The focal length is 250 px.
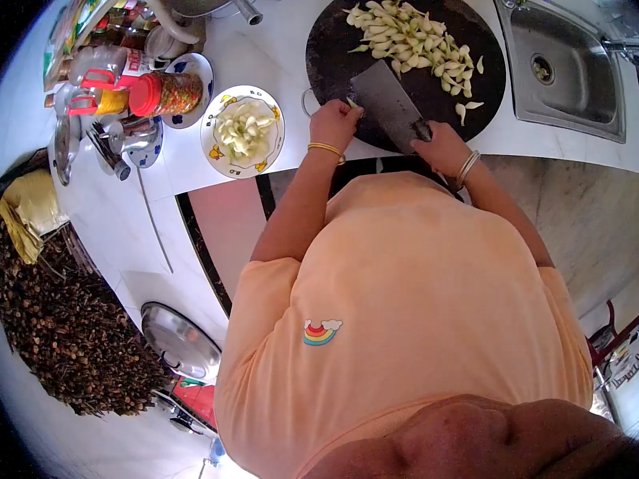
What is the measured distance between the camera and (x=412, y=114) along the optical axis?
33.1 centimetres

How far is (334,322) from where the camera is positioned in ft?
0.624

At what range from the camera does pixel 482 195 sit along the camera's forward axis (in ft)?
0.977

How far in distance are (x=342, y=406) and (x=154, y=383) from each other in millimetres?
3069

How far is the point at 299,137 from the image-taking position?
0.498 m

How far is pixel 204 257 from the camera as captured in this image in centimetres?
73.8

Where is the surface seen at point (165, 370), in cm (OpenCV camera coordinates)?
(-164.2, 134.4, 191.6)

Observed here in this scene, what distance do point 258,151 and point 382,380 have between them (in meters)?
0.483

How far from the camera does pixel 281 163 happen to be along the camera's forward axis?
518 millimetres

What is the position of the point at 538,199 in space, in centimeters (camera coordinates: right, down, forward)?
(138.8, -26.6, 108.0)

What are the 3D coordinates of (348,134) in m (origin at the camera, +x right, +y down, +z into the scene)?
(0.043, -0.167, 0.361)

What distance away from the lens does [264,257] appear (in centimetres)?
35.9

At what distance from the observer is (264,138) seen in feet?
1.570

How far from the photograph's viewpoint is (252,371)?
184 mm
